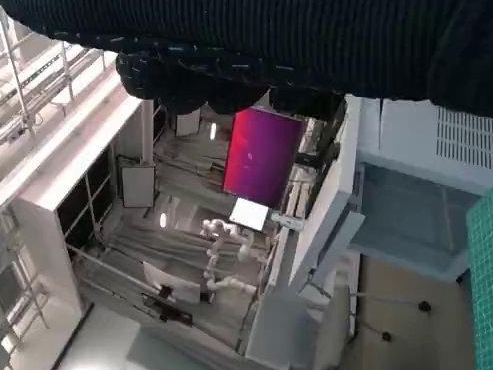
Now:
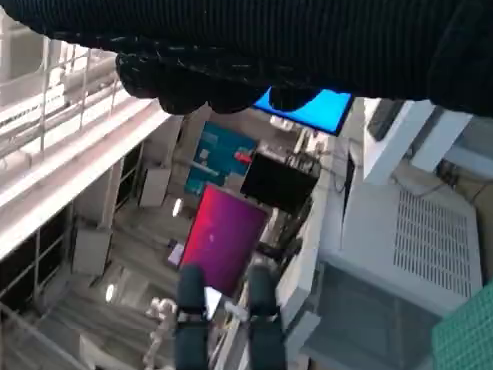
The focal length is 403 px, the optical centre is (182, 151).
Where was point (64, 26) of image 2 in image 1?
on the gripper
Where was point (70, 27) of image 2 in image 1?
on the gripper
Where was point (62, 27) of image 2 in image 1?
on the gripper
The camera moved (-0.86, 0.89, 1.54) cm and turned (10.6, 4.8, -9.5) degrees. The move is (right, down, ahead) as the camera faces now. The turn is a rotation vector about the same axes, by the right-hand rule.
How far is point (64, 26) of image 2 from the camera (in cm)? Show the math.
Match in image 1: it moves with the camera, so can't triangulate
Depth ≈ 7.6 cm
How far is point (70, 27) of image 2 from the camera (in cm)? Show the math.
Match in image 1: it moves with the camera, so can't triangulate
Depth ≈ 7.6 cm
